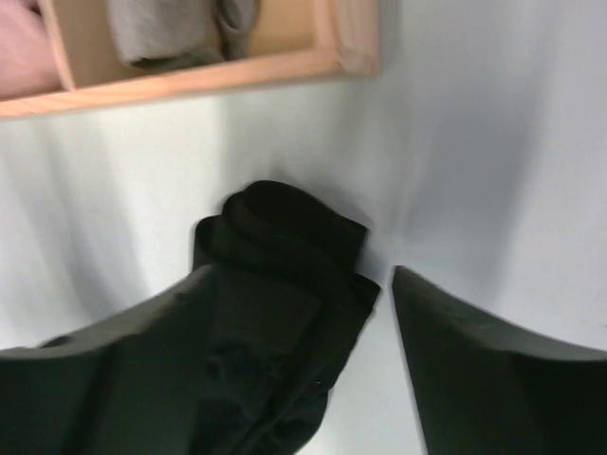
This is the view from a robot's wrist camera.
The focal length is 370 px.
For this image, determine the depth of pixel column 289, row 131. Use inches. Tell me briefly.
Pixel column 289, row 131 lies at roughly 6.9 inches from the camera.
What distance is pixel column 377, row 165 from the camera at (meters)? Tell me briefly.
The distance from the camera to pixel column 377, row 165 is 0.163 meters.
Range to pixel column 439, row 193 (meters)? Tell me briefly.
The z-distance from the camera to pixel column 439, row 193 is 0.156 meters.
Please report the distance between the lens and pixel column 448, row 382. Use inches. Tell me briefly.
Relative to the camera, pixel column 448, row 382 sits at a depth of 3.6 inches.
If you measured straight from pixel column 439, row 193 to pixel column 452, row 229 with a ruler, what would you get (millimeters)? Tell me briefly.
The distance of pixel column 439, row 193 from pixel column 452, row 229 is about 17 millimeters.
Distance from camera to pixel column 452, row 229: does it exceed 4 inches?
yes
